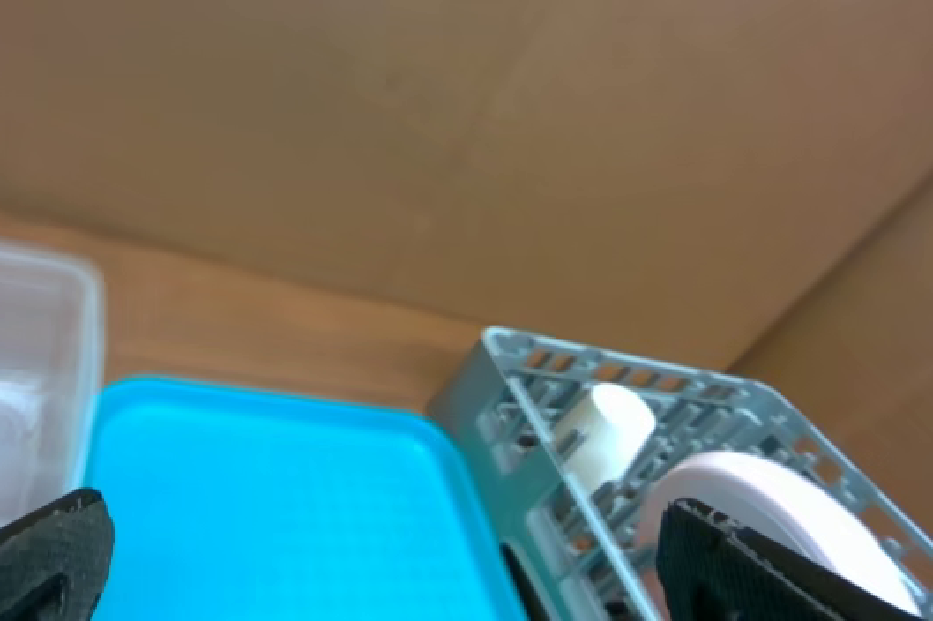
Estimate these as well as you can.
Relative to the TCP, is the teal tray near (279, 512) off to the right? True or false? False
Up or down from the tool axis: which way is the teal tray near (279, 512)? Go down.
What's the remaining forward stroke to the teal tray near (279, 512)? About 8.9in along the axis.
